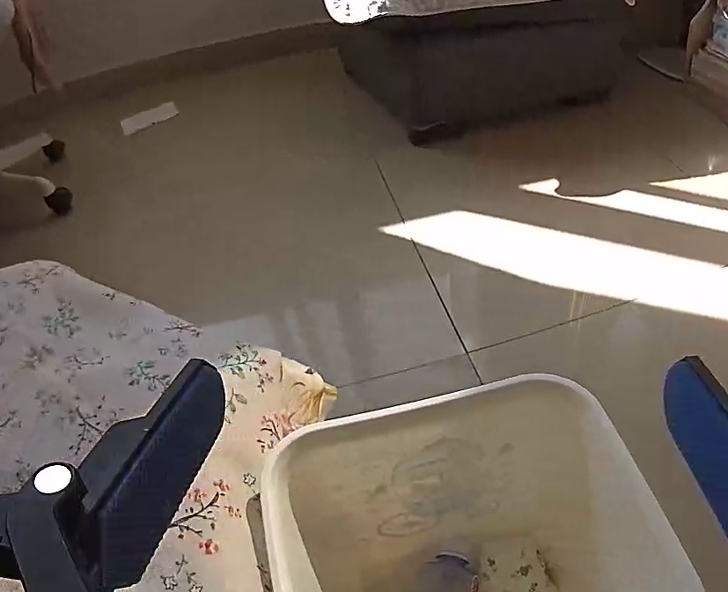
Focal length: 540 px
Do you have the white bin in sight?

Yes.

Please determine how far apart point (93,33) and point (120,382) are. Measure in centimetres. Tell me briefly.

160.5 cm or so.

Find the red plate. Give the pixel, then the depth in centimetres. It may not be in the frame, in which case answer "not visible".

not visible

